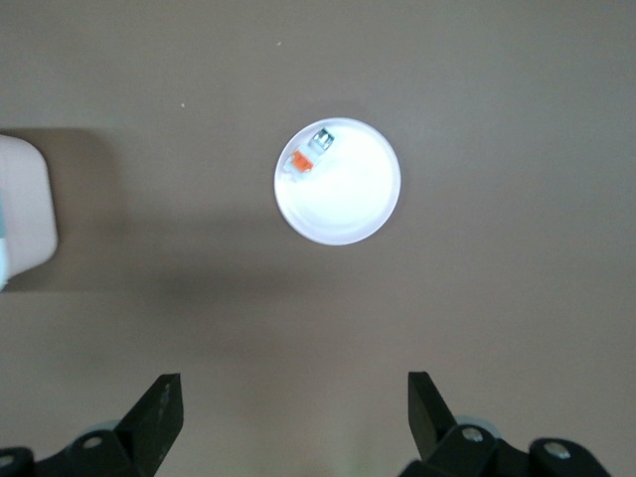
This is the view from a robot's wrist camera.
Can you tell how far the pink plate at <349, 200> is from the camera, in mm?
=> 584
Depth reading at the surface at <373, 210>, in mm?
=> 582
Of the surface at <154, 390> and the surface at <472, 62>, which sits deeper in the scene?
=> surface at <472, 62>
